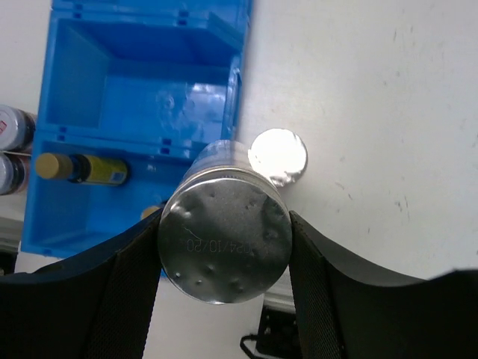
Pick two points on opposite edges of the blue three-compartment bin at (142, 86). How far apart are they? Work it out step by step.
True span ~ 23.9 cm
Opposite edges: (39, 114), (230, 138)
Span in pixels = sqrt((230 - 39)**2 + (138 - 114)**2) = 193 px
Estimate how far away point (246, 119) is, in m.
0.440
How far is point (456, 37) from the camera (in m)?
0.405
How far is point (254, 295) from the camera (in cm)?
12.6
